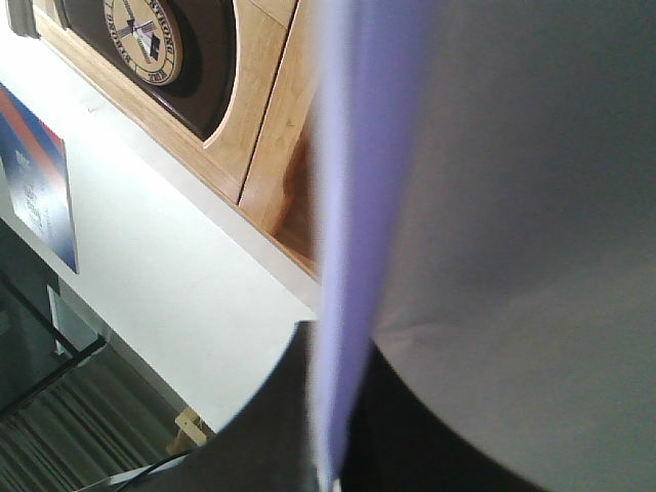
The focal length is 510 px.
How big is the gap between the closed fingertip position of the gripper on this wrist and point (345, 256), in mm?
98

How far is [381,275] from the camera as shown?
0.475 m

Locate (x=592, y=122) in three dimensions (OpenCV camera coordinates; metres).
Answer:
(0.162, -0.070, 0.317)

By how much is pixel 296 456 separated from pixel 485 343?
456mm

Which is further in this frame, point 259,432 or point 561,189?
point 561,189

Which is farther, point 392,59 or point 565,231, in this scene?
point 565,231

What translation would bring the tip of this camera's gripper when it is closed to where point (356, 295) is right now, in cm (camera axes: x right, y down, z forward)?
(1.0, -0.5, 8.4)

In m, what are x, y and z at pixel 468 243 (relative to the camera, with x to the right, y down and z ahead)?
(0.118, 0.008, 0.438)

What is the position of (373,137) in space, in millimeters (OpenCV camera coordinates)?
(17, -39, 207)

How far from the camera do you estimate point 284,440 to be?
0.070 metres

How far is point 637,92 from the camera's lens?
0.296 meters

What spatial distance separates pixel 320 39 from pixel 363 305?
458 millimetres

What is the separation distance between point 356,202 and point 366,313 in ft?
0.166

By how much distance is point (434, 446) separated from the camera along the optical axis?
7.0 centimetres

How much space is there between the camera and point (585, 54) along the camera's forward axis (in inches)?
11.95

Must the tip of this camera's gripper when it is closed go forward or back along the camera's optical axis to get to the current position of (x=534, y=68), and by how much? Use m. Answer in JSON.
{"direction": "forward", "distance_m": 0.202}

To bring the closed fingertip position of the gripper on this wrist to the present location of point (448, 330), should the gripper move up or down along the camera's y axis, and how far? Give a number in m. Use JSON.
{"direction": "down", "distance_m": 0.065}

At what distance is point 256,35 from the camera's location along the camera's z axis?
680 mm

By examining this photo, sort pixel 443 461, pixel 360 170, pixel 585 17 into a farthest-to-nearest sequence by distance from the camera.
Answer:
pixel 585 17 > pixel 360 170 > pixel 443 461

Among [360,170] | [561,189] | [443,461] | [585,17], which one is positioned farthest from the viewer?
[561,189]

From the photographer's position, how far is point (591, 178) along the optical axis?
33.8cm

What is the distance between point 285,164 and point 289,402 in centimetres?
68.5

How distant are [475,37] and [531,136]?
76 millimetres

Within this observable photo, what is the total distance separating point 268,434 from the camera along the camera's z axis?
7.2 cm

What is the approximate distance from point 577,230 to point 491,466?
1.135ft

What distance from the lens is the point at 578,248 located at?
0.380 m

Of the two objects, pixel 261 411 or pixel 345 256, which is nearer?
pixel 261 411
